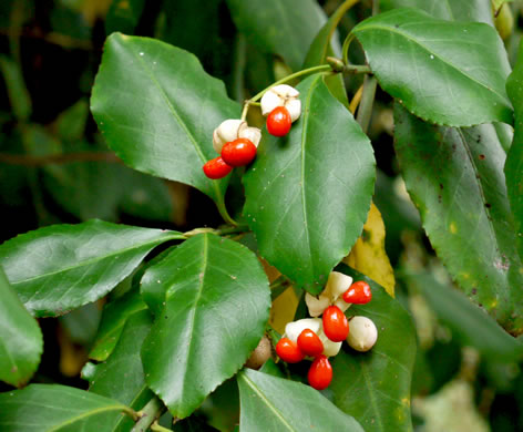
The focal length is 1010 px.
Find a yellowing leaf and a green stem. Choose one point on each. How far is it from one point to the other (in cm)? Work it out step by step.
Yellowing leaf: at (372, 253), depth ≈ 28.6 cm
Green stem: at (290, 79), depth ≈ 27.8 cm
Gap across the image ≈ 5.3 cm
Depth gap = 28.6 - 27.8 = 0.8 cm
Total distance = √(gap across the image² + depth gap²) = √(5.3² + 0.8²) = 5.4 cm
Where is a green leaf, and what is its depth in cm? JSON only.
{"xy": [310, 189], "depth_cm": 24.4}
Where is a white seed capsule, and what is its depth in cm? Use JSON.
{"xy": [281, 100], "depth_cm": 25.7}
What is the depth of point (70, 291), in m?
0.251
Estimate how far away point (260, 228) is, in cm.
24.4
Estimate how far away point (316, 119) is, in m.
0.253
